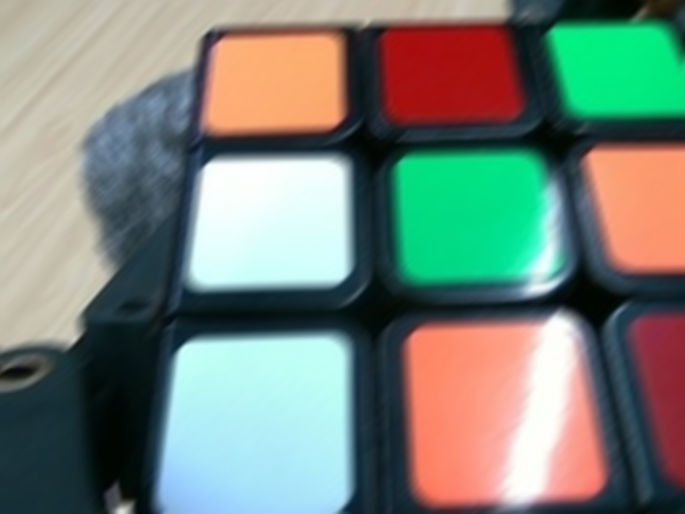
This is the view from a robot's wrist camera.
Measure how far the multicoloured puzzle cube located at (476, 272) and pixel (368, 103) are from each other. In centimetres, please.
2.9 cm

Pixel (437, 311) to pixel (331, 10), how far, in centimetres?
36.7 cm

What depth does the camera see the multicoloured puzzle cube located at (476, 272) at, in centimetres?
7.4 cm

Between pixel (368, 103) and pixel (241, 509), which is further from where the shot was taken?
pixel (368, 103)

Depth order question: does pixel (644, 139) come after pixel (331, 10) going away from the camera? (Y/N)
N

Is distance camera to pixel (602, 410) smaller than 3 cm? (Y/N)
N

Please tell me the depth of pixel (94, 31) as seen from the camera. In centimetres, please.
44.3 cm

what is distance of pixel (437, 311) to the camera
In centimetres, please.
7.3 cm

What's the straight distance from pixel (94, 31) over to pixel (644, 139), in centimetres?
43.5 cm

